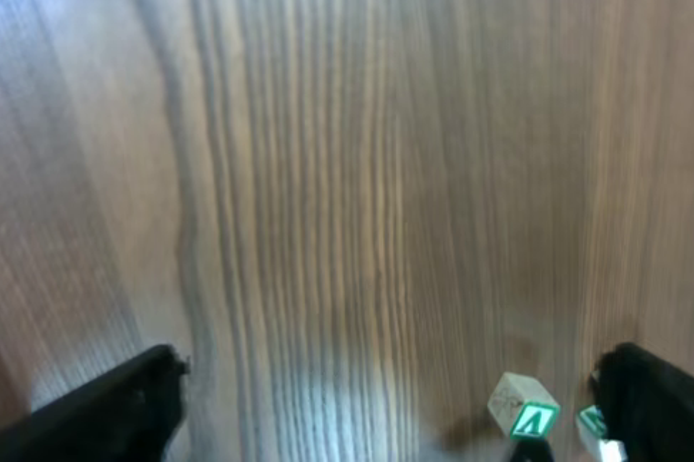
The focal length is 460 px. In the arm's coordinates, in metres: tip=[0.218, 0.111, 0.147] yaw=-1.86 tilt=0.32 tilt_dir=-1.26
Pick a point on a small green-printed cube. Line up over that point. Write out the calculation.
Small green-printed cube: at (523, 412)
Going straight down, the gripper lands at: (315, 187)
Offset right in the image ≈ 0.122 m
Offset up in the image ≈ -0.148 m
Image right, in the arm's axes = (cos(yaw), sin(yaw)) = (cos(-1.86), sin(-1.86)) = (-0.285, -0.958)
Image up, in the arm's axes = (-sin(yaw), cos(yaw)) = (0.958, -0.285)
Move = offset right × image right + offset up × image up = 0.122 × (-0.285, -0.958) + (-0.148) × (0.958, -0.285) = (-0.177, -0.075) m
Target = tip + move = (0.218, 0.111) + (-0.177, -0.075) = (0.041, 0.036) m
Distance to move = √((-0.177)² + (-0.075)²) = 0.192 m
Lined up before the move (within 0.02 m)? 0.192 ≥ 0.02, so no
